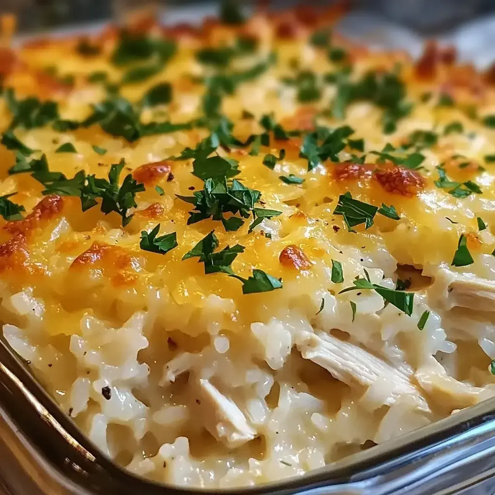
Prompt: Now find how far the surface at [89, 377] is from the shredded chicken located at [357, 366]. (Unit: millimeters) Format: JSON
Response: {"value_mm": 54}

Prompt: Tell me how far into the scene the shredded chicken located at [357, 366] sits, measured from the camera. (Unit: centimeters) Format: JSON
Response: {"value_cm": 20.4}

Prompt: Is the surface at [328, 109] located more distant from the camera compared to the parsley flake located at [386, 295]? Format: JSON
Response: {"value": true}

